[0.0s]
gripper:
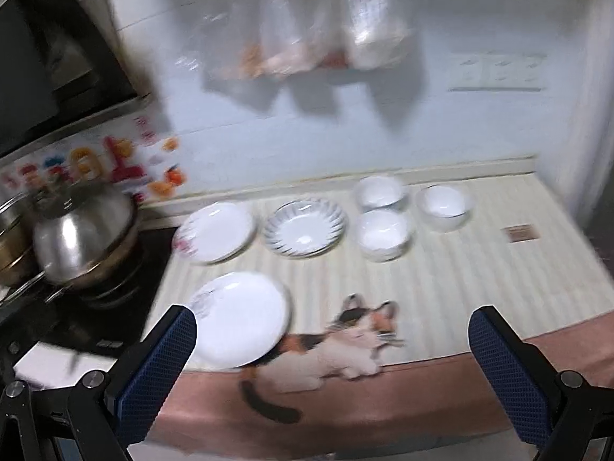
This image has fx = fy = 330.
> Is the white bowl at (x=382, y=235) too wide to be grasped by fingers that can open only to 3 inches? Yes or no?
Yes.
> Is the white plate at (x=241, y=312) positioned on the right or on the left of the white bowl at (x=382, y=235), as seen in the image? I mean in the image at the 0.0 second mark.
left
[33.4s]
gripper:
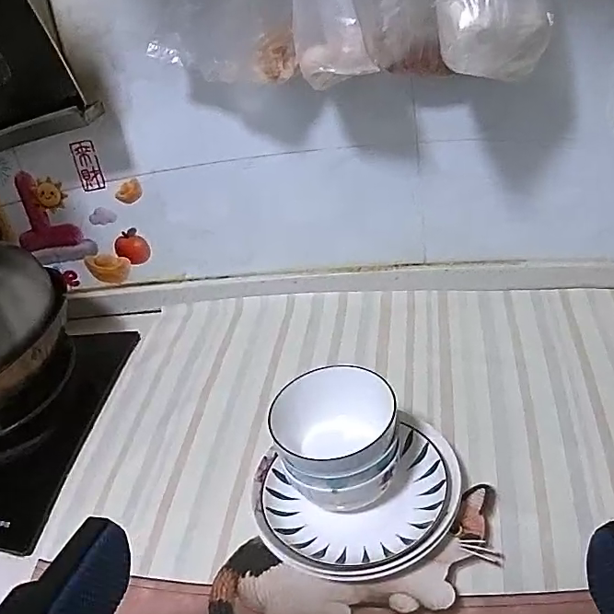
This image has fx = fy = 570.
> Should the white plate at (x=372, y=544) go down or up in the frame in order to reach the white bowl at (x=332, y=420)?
up
